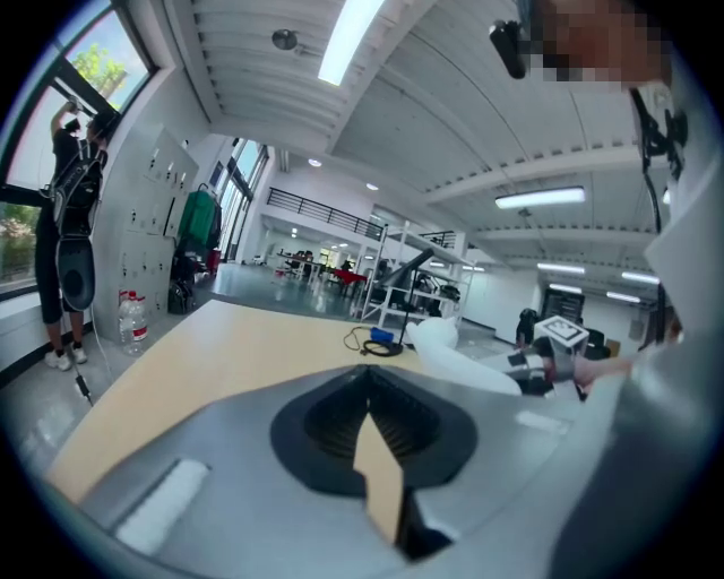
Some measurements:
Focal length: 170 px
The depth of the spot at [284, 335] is 2 ft.
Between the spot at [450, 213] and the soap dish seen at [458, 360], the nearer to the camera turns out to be the soap dish seen at [458, 360].
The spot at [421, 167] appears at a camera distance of 7 ft.
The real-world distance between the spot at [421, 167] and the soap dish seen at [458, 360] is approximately 9 ft.
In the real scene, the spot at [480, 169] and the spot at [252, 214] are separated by 20 ft, point to point.
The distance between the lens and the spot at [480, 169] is 6 ft.
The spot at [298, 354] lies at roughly 2 ft from the camera.
